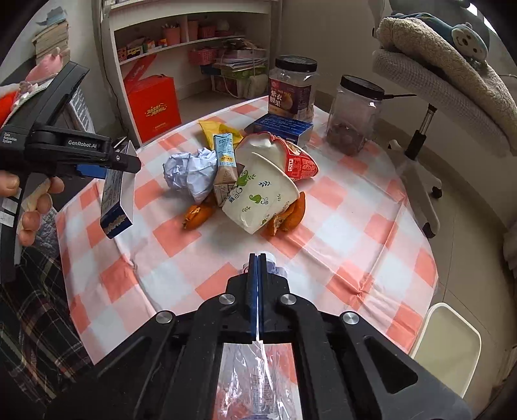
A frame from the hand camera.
Query: If this picture were projected onto a screen, which side would the box located at [153, 101] be on for the audience in front: left or right? Return JSON.
Result: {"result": "left"}
Query: Going by the picture, should the box located at [153, 101] be shifted left or right to make it less off-centre? Return JSON.
Result: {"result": "right"}
